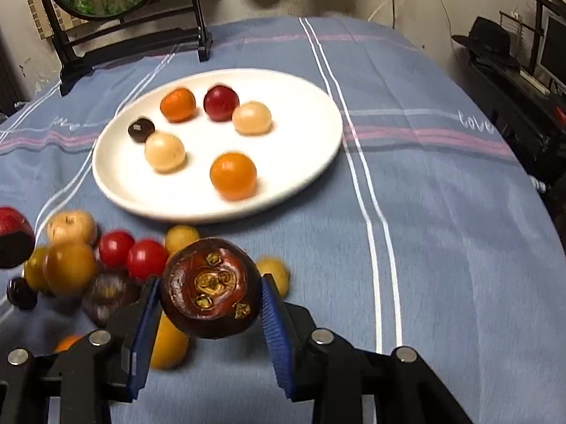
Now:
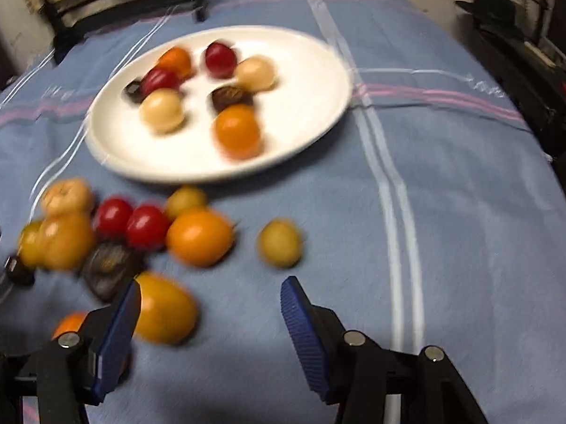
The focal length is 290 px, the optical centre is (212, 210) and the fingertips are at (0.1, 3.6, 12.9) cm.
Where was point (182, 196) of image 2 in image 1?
[180, 232]
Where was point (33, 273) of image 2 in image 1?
[35, 296]
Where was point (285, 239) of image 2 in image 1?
[275, 274]
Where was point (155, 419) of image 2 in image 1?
out of view
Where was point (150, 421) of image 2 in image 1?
out of view
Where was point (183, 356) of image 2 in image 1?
[175, 379]
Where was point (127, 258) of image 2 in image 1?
[125, 288]
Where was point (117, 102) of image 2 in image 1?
[122, 137]
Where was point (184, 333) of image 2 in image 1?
[175, 359]
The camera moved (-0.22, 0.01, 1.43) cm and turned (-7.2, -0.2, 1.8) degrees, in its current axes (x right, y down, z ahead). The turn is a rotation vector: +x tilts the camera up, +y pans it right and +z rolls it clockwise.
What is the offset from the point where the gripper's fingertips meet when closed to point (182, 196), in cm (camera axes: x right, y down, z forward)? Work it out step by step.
In image 1: (180, 232)
Lens distortion: small
Corrected for the turn = (180, 232) rotated by (7.2, 0.2, -1.8) degrees = (181, 196)
Shift in x = 181 − 182 = -1 px, too small to triangulate
Depth by eye ≈ 19.2 cm
Right of the camera = (x − centre x) × depth / focal length = (182 − 212) × 19.2 / 290 = -2.0 cm
Down from the camera = (y − centre y) × depth / focal length = (196 − 210) × 19.2 / 290 = -0.9 cm
Offset = (right, down, depth) − fingertips = (-2.0, -0.9, 19.2) − (0.1, 3.6, 12.9) = (-2.1, -4.5, 6.3) cm
Would closing now pinch that exact spot? no
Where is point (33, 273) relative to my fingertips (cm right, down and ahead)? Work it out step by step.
In image 1: (35, 296)
Lens distortion: too large to triangulate
Depth by eye ≈ 20.1 cm
Right of the camera ≈ -14.8 cm
Down from the camera ≈ 5.2 cm
Offset = (right, down, depth) − fingertips = (-14.8, 5.2, 20.1) − (0.1, 3.6, 12.9) = (-14.9, 1.6, 7.2) cm
Would closing now pinch that exact spot? no
